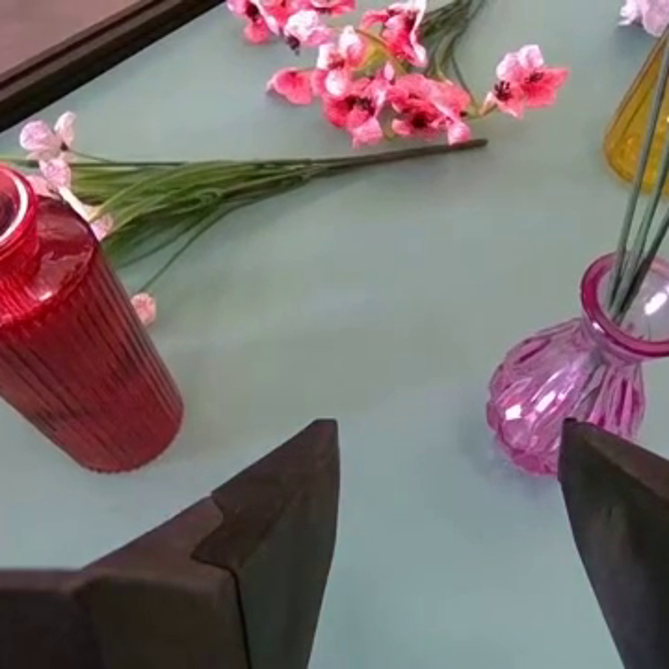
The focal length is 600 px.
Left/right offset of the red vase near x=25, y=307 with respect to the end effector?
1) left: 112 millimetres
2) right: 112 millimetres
1
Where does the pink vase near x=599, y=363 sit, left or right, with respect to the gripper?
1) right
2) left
1
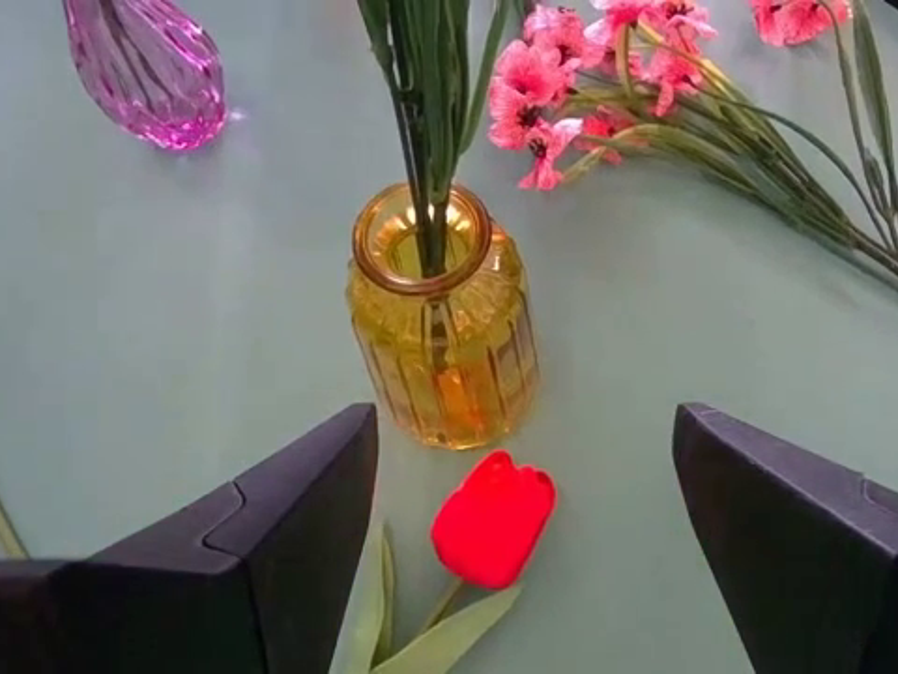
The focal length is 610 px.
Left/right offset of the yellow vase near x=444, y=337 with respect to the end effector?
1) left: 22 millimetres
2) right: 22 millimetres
1
